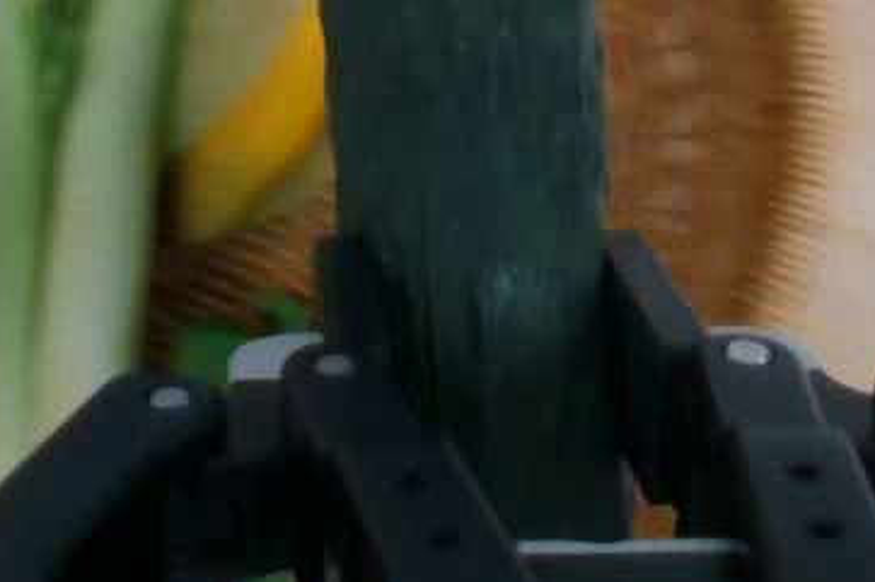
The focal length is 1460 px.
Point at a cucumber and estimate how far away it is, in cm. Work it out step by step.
Location: (460, 54)
Opposite edges: (329, 69), (597, 51)
Size in the image = sqrt((597 - 329)^2 + (69 - 51)^2) = 269 px
True size ≈ 3.1 cm
Depth = focal length * true size / size in the image = 1460 * 3.1 / 269 = 16.8 cm
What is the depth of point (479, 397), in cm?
16.3
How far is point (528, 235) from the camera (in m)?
0.164
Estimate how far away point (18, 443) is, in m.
0.358
